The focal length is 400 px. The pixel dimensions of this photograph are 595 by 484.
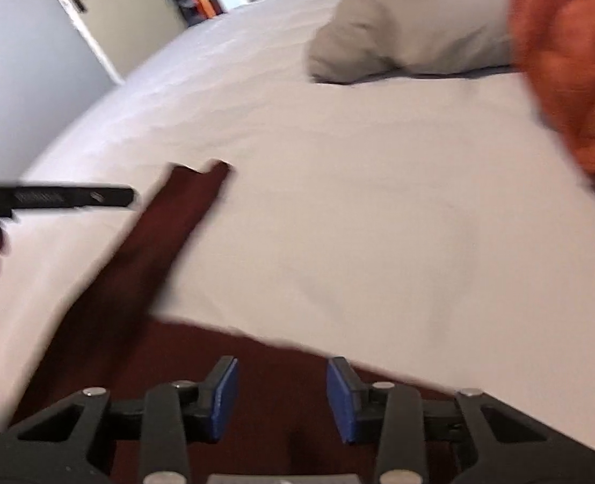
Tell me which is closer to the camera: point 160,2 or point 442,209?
point 442,209

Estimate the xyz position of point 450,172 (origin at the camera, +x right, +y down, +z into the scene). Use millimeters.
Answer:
(120, -56, 300)

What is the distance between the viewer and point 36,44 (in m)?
1.514

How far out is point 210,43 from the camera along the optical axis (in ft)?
3.297

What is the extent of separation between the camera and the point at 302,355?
0.235m

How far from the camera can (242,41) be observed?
854 mm

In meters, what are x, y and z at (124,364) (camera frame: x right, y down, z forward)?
(-0.131, 0.091, 0.277)

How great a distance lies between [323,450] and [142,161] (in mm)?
515

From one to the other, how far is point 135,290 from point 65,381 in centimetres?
9.8

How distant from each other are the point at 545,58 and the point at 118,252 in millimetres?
417

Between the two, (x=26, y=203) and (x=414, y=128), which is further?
(x=414, y=128)

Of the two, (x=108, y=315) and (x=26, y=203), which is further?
(x=108, y=315)

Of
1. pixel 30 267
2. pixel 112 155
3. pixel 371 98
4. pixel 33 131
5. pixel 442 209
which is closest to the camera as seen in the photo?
pixel 442 209

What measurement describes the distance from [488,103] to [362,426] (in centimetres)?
35.4

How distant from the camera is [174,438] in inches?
2.70

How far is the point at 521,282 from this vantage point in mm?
213

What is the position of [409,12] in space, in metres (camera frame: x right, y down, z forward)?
(0.134, -0.276, 0.415)

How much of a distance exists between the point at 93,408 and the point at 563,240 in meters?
0.259

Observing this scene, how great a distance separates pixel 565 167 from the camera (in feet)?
0.835

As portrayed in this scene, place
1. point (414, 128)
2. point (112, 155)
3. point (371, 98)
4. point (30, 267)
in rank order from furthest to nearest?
1. point (112, 155)
2. point (30, 267)
3. point (371, 98)
4. point (414, 128)

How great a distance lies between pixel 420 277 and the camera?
24.6cm

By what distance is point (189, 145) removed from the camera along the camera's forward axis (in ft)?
1.746

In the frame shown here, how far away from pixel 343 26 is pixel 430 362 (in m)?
0.426
